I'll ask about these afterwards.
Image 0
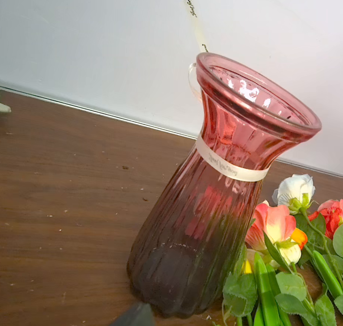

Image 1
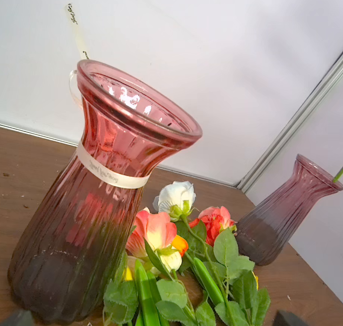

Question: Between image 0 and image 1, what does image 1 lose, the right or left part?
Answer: left

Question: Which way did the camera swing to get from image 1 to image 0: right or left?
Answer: left

